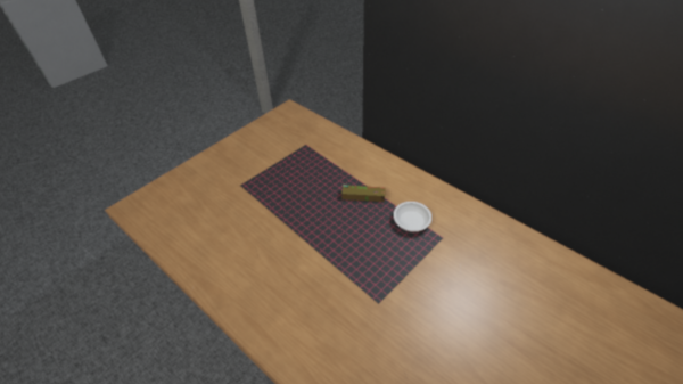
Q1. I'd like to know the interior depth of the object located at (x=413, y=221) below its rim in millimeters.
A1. 16

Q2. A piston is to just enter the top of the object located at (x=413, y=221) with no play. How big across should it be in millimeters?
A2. 71

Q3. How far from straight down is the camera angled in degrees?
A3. 43

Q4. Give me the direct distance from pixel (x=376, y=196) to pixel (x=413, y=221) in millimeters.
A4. 99

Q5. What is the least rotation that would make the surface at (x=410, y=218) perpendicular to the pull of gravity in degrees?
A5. 1

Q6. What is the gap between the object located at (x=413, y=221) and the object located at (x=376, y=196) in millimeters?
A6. 38

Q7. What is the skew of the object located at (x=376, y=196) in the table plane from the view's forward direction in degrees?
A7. 82

